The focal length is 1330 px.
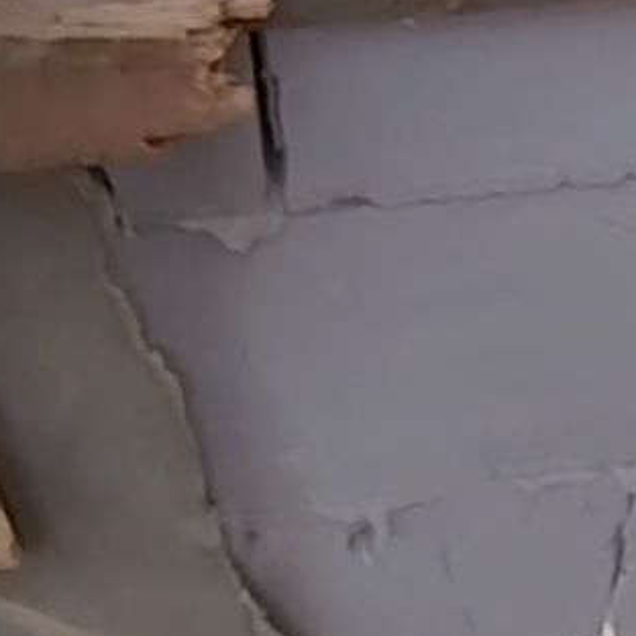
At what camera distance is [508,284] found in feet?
1.920

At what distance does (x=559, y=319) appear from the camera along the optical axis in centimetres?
60.7

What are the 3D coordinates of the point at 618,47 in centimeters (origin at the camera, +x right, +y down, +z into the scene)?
(11.1, -10.0, 48.1)

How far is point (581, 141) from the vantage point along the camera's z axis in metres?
0.517

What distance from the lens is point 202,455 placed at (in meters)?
0.644

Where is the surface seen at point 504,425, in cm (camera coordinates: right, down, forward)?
(9.2, 5.2, 65.8)

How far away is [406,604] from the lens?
29.93 inches

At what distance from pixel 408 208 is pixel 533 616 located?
344 mm

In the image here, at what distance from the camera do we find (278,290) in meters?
0.568

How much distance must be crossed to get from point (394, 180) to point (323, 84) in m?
0.057

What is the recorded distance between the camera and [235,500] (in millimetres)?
674

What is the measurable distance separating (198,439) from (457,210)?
0.178 metres

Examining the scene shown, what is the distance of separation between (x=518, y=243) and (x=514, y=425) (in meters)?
0.130

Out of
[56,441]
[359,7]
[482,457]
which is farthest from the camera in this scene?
[482,457]

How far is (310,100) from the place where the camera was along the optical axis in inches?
19.36

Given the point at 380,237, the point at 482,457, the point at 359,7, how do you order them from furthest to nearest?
the point at 482,457, the point at 380,237, the point at 359,7

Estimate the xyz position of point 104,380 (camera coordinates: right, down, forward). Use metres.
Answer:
(-0.091, 0.026, 0.584)

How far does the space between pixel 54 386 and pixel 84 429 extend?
1.45 inches

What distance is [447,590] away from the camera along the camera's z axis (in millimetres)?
757

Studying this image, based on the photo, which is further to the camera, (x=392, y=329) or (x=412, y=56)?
(x=392, y=329)

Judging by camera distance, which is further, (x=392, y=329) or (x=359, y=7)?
(x=392, y=329)

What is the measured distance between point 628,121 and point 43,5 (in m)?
0.232

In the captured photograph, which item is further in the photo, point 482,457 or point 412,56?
point 482,457
